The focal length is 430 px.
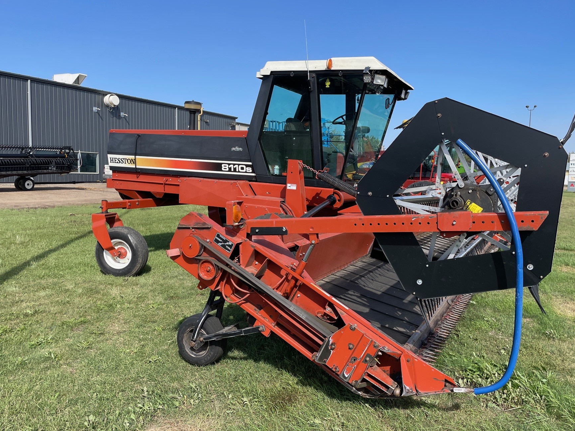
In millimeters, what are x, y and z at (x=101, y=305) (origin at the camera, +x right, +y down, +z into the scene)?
(-2028, 988, 4763)

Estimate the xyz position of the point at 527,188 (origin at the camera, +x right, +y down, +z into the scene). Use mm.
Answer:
(1373, -156, 2420)

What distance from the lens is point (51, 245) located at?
759cm

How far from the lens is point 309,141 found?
528 cm

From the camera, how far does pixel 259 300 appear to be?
3.01 meters

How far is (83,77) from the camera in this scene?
25.8 metres

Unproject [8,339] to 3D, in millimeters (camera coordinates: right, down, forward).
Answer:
(-2422, 1079, 3799)

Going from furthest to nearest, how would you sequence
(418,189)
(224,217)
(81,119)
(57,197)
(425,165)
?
(81,119), (57,197), (425,165), (224,217), (418,189)

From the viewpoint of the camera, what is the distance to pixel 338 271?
433 centimetres

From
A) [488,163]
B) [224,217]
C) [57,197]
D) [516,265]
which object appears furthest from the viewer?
[57,197]

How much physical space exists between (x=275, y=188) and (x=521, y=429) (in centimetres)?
363

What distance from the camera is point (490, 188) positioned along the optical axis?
2823 mm

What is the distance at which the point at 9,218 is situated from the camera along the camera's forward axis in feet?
34.8

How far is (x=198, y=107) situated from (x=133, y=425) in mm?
6623

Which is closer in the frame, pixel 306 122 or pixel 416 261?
pixel 416 261

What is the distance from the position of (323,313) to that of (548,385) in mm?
1725

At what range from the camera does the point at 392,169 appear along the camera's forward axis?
2672 mm

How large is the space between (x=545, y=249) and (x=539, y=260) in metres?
0.07

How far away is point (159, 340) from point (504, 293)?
13.6ft

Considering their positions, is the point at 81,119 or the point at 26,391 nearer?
the point at 26,391

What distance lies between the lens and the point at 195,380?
10.2 ft

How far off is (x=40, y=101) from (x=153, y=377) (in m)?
24.2

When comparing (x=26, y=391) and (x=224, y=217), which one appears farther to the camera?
(x=224, y=217)
